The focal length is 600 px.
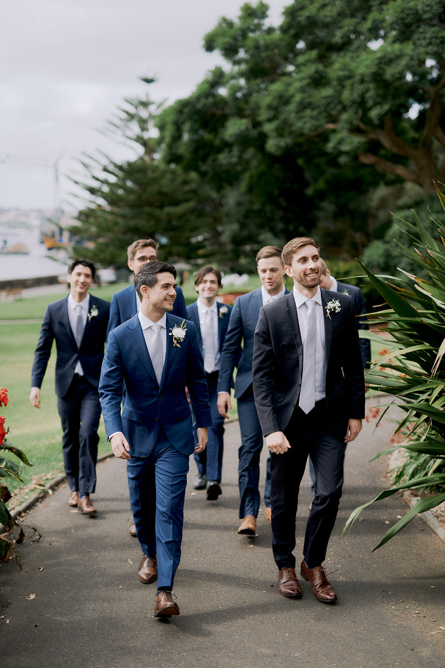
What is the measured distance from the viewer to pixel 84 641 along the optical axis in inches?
139

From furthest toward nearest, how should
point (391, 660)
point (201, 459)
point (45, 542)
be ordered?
point (201, 459), point (45, 542), point (391, 660)

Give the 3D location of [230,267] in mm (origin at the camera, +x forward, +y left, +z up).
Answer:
(42656, -532, 4683)

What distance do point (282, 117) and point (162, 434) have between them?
19.4 m

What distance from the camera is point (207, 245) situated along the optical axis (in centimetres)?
3950

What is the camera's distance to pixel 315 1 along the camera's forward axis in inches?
860

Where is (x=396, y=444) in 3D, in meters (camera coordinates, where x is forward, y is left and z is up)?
(7.59, -2.20, -1.40)

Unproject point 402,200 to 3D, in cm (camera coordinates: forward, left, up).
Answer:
(3462, -1034, 769)

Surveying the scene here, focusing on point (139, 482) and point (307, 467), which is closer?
point (139, 482)

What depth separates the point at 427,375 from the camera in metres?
4.67

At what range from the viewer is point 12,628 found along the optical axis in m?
3.67

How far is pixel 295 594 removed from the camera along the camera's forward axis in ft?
13.1

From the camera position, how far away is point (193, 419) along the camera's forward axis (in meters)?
6.94

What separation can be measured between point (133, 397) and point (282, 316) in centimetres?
115

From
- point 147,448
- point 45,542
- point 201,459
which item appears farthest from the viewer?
point 201,459

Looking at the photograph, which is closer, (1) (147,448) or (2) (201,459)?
(1) (147,448)

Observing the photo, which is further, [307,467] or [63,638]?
[307,467]

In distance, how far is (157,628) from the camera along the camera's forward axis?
367 cm

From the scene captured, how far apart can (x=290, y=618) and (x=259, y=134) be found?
80.8 ft

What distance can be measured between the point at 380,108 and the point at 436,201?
4357mm

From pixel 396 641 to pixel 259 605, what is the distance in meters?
0.90

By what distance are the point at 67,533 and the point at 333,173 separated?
96.8ft

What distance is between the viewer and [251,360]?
545 centimetres
